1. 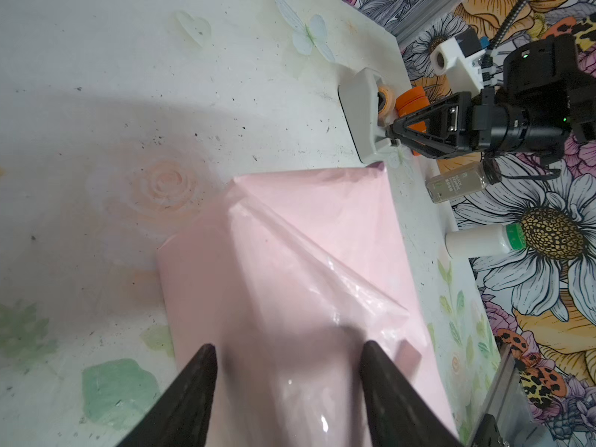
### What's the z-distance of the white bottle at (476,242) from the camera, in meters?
0.458 m.

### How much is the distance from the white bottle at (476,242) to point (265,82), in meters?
0.436 m.

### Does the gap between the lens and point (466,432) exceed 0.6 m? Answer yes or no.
No.

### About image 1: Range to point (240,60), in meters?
0.266 m.

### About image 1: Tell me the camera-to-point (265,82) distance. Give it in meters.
0.281 m.

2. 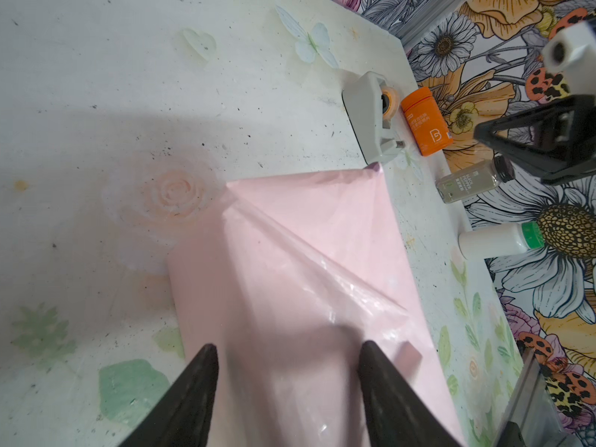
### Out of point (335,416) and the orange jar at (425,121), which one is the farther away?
The orange jar at (425,121).

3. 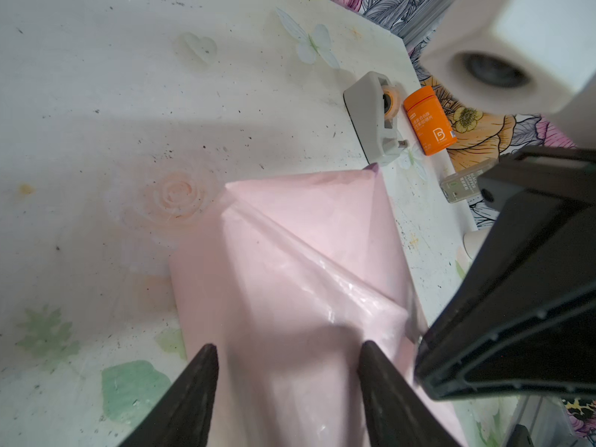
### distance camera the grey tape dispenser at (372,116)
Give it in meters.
0.350 m.

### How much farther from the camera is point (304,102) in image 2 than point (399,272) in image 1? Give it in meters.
0.208 m.

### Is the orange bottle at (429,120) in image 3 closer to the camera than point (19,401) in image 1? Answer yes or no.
No.

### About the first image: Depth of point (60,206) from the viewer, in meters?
0.147 m.

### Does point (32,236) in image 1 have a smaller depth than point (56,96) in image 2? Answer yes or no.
Yes.

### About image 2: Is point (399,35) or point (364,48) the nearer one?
Point (364,48).

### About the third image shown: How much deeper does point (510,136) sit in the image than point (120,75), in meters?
0.334 m.

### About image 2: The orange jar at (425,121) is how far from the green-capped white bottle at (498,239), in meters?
0.226 m.

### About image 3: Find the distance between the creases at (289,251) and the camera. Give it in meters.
0.088 m.

